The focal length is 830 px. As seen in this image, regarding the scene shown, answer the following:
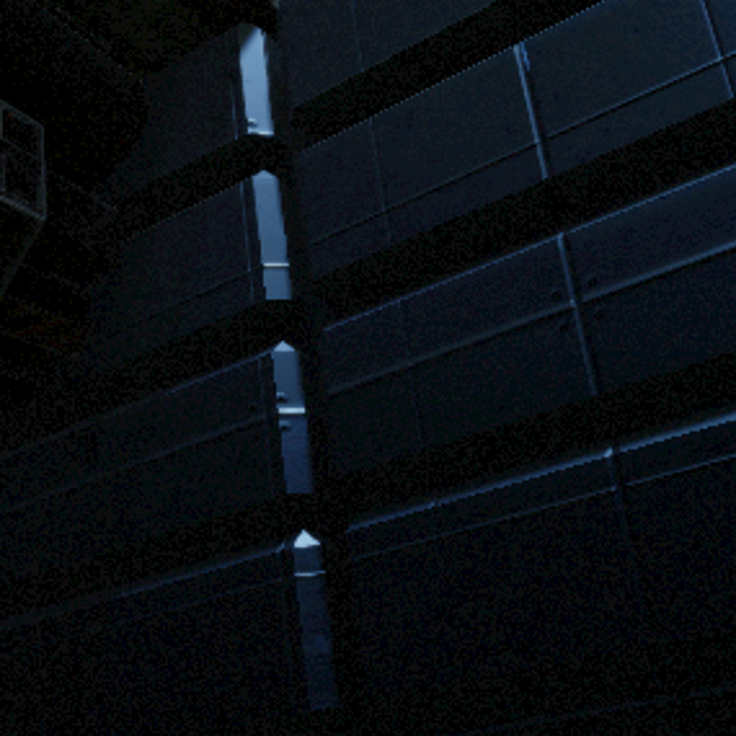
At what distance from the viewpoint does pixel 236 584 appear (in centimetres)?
365

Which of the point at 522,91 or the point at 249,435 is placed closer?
the point at 522,91

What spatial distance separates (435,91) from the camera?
3846 millimetres

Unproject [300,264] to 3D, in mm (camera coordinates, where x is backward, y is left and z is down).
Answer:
(-4247, 305, -482)

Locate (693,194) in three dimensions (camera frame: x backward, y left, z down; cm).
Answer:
(-302, -122, -63)

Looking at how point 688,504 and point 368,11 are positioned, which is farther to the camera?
point 368,11

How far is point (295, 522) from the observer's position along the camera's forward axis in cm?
378

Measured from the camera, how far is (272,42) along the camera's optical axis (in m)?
4.80

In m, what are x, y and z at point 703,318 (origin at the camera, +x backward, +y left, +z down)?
(-2.86, -1.21, -0.17)

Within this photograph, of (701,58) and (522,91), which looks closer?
(701,58)

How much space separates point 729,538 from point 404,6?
2884 millimetres

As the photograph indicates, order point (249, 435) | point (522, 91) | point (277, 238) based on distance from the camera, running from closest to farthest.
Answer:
point (522, 91)
point (249, 435)
point (277, 238)

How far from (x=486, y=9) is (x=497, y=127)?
61cm

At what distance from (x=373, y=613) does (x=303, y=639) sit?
0.35 m

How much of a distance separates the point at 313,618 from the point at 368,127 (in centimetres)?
223

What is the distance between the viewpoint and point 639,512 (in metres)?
2.77

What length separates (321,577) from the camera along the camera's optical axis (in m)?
3.51

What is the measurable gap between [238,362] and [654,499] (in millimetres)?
2115

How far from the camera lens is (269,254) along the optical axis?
4.15 m

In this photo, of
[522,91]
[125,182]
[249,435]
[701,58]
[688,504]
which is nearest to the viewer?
[688,504]

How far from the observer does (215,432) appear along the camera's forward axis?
3.97 meters

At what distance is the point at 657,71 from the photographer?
3.26 m

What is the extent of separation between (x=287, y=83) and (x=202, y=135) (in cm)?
54
